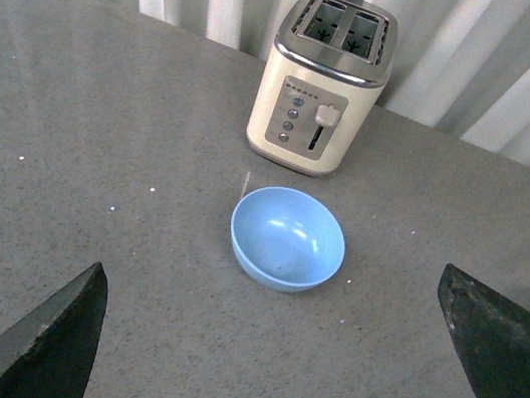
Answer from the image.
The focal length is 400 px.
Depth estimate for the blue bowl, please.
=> 51.0 cm
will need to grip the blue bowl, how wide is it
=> 13.0 cm
